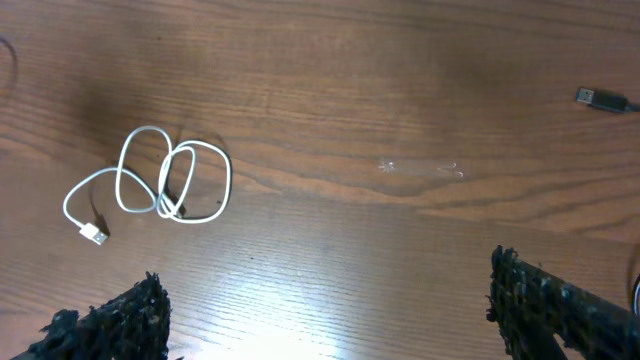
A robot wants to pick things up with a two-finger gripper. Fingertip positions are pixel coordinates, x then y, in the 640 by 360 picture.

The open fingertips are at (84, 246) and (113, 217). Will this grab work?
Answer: Yes

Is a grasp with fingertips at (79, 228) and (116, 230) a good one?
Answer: Yes

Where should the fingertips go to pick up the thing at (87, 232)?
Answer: [[88, 243], [110, 222]]

